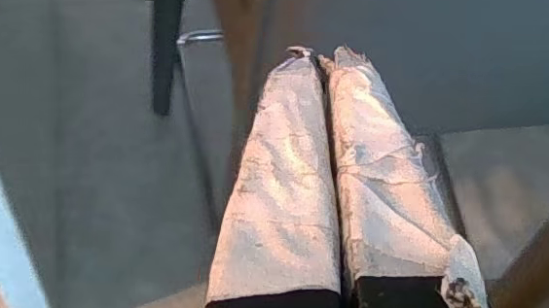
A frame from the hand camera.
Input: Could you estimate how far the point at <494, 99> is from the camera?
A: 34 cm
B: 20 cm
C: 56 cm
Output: A
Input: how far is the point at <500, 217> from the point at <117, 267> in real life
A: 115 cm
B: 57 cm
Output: B
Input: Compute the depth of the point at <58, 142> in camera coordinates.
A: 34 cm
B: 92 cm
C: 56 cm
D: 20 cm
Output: B
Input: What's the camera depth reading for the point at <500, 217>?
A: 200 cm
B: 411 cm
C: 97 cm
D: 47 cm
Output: C
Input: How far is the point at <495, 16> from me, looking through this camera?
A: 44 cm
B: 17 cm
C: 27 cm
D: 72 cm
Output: C
